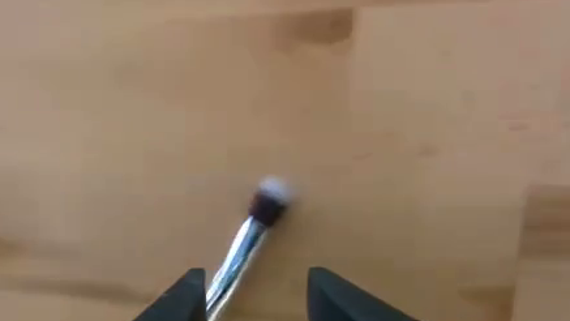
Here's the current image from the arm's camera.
- horizontal and vertical TCP correction for the brush: right 0.003 m; up 0.017 m
